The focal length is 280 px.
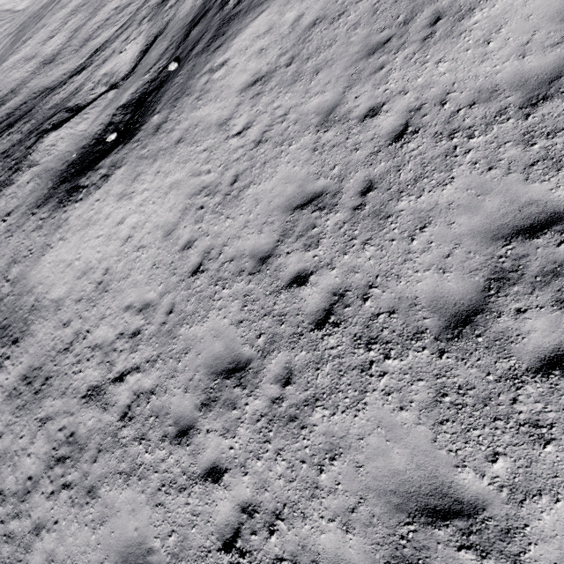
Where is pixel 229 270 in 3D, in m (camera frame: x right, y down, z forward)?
(-1.32, -0.28, 7.12)

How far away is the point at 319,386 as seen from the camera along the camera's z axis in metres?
4.98

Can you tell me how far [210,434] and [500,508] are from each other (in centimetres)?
480

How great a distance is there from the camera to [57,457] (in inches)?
310

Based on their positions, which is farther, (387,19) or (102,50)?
(102,50)

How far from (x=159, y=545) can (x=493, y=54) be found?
37.3ft

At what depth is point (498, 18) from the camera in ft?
17.7

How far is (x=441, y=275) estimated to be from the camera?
4555mm

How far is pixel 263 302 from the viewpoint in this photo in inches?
246

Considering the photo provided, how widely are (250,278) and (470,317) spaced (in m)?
4.37

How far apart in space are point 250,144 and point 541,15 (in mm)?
6552

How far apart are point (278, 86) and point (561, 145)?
7292mm

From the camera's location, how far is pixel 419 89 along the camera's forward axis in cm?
591

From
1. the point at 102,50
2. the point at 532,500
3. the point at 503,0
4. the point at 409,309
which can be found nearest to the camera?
the point at 532,500

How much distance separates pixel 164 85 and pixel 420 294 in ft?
52.3

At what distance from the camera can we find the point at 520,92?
4.82 m

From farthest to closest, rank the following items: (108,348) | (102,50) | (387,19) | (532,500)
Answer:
(102,50) > (108,348) > (387,19) > (532,500)

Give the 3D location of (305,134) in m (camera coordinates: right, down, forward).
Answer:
(0.61, -3.83, 7.32)

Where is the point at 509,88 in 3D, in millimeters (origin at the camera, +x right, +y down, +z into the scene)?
(3985, -3384, 4934)

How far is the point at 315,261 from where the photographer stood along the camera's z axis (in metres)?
5.91

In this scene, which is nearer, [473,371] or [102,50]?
[473,371]

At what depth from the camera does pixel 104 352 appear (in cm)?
860

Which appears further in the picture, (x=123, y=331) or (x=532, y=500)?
(x=123, y=331)
